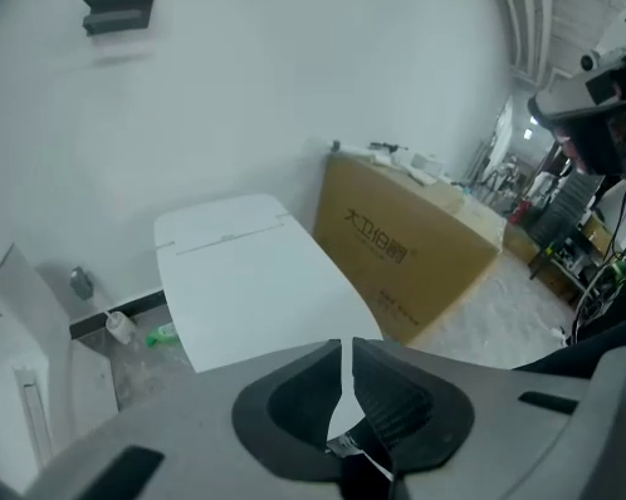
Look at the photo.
Could you estimate how far point column 209, row 172 is from the camera? (Unit: centimeters) A rough figure will do. Digits only.
Answer:
61
From the camera's viewpoint, is point column 192, row 112 closer in than point column 407, row 284?
Answer:
Yes.
Along the viewing direction, how far away is point column 321, row 206? (Unit: centimeters) A rough figure will do. Digits only.
Answer:
101
